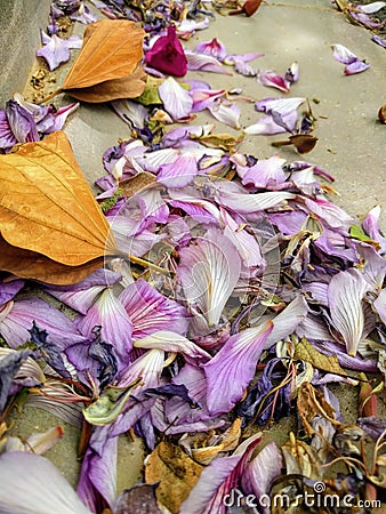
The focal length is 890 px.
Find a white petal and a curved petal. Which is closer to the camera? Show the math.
White petal: pixel (175, 98), depth: about 59.1 cm
Curved petal: pixel (234, 367), depth: about 40.2 cm
Depths: 40.2 < 59.1
Closer to the camera: curved petal
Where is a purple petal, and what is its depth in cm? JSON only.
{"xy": [209, 274], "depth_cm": 43.1}
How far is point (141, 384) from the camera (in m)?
0.388
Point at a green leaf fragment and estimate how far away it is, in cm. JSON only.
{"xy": [110, 404], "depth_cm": 37.4}
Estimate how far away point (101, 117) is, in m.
0.561
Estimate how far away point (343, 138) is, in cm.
59.3
